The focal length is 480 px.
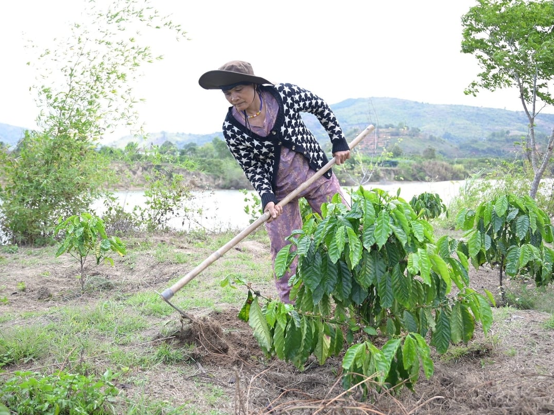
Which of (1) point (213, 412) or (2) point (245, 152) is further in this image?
(2) point (245, 152)

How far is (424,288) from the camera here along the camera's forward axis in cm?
222

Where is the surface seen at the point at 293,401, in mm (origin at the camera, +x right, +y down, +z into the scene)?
(71, 809, 2005)

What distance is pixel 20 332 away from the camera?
3.09m

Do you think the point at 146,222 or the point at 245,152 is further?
the point at 146,222

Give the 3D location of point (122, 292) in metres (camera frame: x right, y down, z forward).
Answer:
(-1.40, 0.77, 4.38)

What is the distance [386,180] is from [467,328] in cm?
841

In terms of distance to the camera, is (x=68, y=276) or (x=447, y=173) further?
(x=447, y=173)

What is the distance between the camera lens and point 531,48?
19.6 ft

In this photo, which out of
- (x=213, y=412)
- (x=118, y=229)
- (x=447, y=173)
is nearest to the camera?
(x=213, y=412)

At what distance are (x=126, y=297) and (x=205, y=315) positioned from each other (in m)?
1.15

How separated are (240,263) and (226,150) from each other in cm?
638

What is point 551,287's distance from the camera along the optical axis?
11.5 ft

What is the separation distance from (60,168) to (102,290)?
2.71 m

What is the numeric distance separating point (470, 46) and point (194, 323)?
5733 mm

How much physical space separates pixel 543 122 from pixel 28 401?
24.4ft

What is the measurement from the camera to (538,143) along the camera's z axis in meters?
8.25

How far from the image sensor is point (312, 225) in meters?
2.26

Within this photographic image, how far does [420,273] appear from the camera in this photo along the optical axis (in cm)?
201

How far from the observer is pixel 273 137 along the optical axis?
3.11 meters

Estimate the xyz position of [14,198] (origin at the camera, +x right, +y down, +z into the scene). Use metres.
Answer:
(-3.48, -0.12, 6.43)

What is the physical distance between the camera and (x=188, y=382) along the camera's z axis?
2.54 metres

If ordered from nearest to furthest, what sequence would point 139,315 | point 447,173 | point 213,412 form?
point 213,412 < point 139,315 < point 447,173
